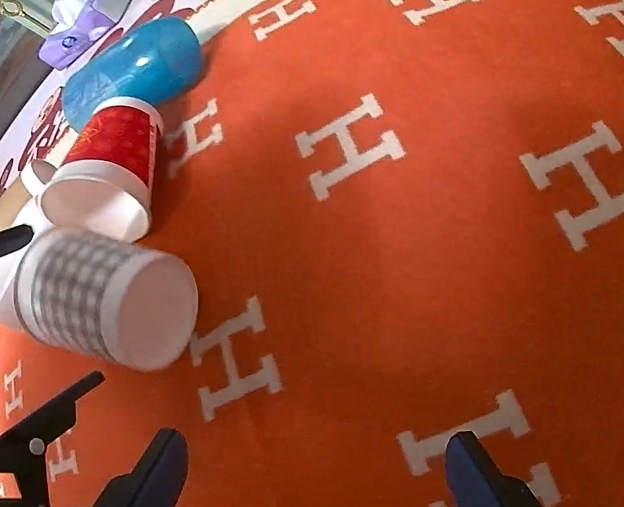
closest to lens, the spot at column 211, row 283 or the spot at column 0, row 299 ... The spot at column 211, row 283.
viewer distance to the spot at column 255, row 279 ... 7.5 in.
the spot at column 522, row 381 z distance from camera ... 4.8 in.
